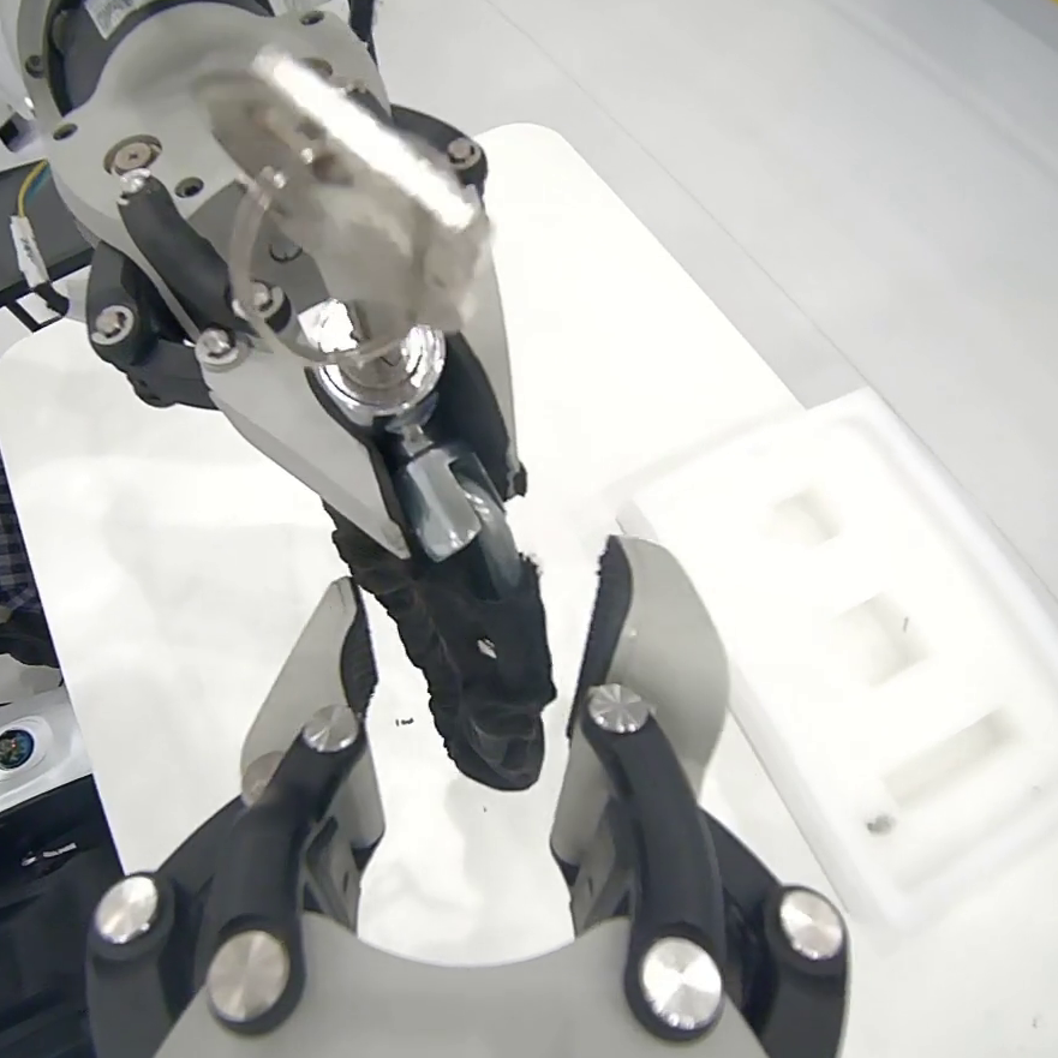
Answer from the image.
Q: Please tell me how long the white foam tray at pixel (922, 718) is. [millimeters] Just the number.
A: 311
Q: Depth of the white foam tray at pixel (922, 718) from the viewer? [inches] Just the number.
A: 13.8
